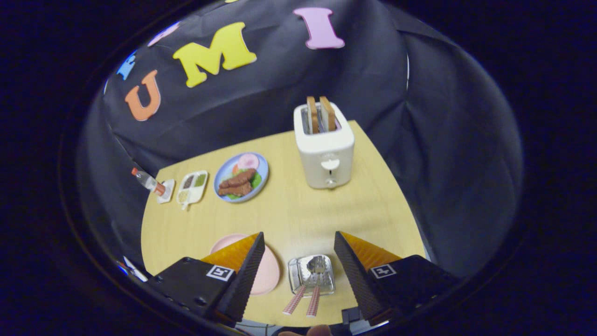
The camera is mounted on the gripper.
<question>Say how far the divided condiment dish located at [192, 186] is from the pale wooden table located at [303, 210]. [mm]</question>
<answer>The Euclidean distance from the divided condiment dish located at [192, 186] to the pale wooden table located at [303, 210] measures 432 mm.</answer>
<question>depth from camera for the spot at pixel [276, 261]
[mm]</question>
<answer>The distance between the camera and the spot at pixel [276, 261] comes out to 262 mm.</answer>
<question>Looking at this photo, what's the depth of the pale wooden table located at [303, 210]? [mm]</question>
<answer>The range from the camera to the pale wooden table located at [303, 210] is 373 mm.</answer>
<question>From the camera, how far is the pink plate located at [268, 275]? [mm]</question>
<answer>The estimated depth of the pink plate located at [268, 275] from the camera is 252 mm.</answer>
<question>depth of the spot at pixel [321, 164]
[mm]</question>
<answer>The range from the camera to the spot at pixel [321, 164] is 301 mm.</answer>
